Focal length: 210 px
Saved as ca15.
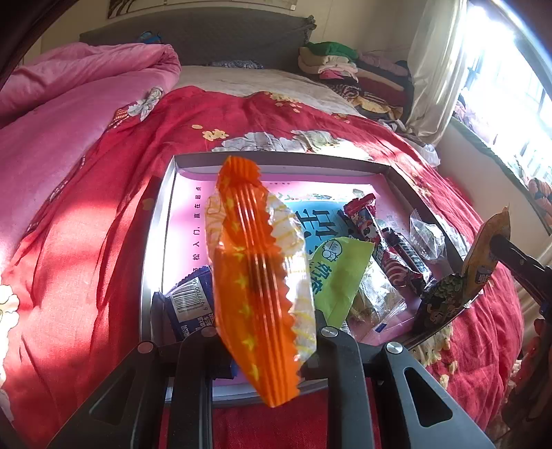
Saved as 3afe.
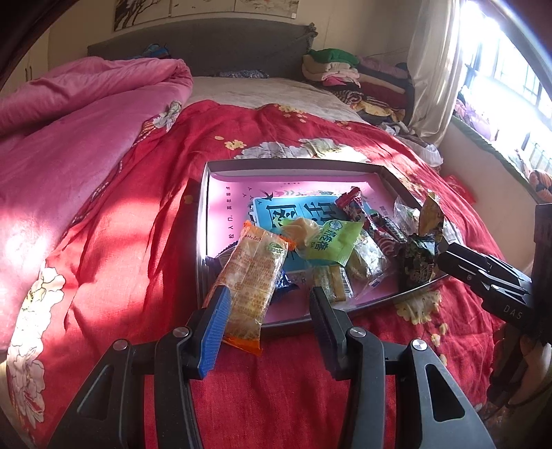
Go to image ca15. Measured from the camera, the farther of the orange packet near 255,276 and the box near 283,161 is the box.
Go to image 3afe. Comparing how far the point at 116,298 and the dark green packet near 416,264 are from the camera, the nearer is the point at 116,298.
